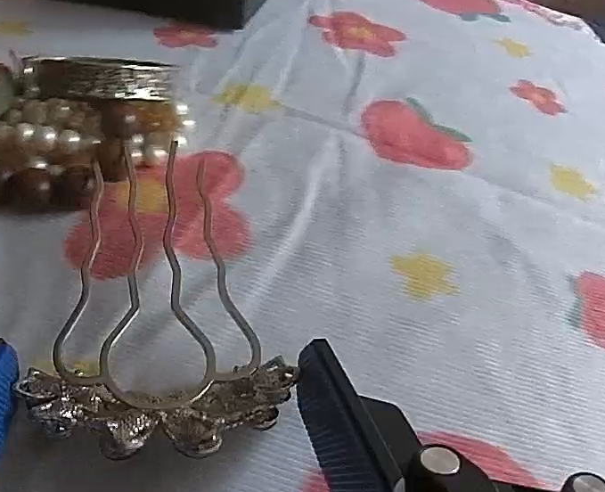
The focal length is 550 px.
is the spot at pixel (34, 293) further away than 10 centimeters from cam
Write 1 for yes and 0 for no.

1

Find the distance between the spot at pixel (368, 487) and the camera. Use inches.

That's 3.2 inches.

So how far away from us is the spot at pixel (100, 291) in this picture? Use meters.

0.140 meters from the camera.

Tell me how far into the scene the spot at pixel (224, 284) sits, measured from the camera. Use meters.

Somewhere near 0.151 meters.

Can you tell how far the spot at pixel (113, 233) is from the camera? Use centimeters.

Approximately 15.6 centimeters.

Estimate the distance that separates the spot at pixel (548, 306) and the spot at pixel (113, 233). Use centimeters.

My estimate is 14.2 centimeters.

